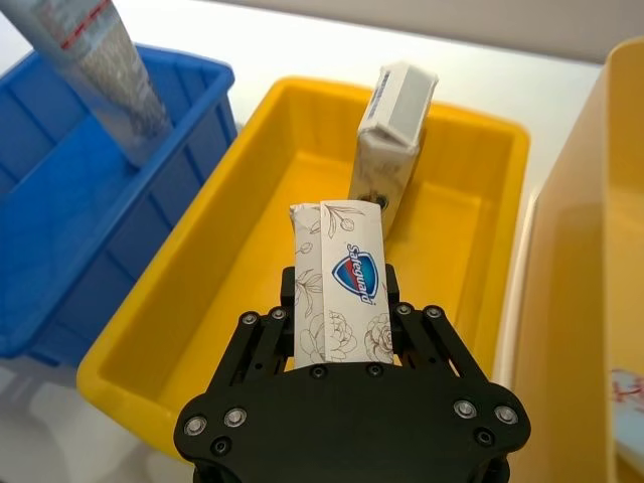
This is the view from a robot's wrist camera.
From the camera, how far is the spot at (306,379)? Tell me briefly.
Looks like 11.8 cm.
I'd like the distance from the camera to the spot at (626,245). Answer in a sentence.
The spot at (626,245) sits about 28.2 cm away.
Where along the depth axis is the whitish carton @ (342,286), counting from the camera? Answer in a sentence.
Its depth is about 15.3 cm.
